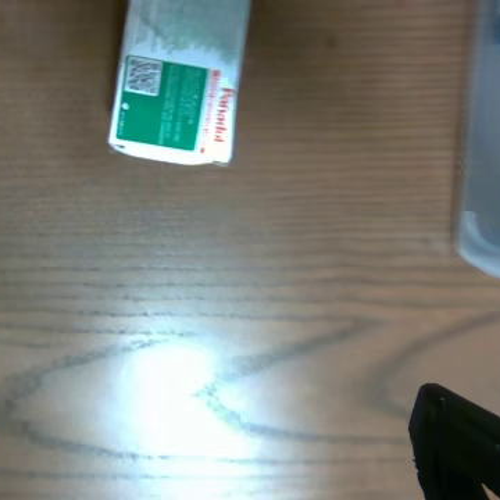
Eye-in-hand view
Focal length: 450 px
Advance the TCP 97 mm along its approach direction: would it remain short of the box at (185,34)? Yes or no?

yes

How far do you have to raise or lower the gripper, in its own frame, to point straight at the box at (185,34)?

up by 71 mm

